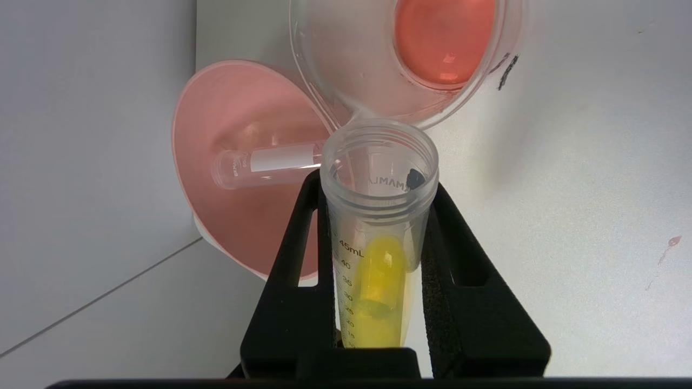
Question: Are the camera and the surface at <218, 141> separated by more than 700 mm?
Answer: nope

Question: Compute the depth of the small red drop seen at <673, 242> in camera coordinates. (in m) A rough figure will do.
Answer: 0.19

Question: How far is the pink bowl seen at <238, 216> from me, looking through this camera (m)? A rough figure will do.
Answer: 0.28

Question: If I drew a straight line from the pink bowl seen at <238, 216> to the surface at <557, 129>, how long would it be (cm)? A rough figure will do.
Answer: 23

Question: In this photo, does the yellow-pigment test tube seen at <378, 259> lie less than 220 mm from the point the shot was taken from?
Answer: yep

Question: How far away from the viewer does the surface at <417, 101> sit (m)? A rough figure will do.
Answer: 0.23

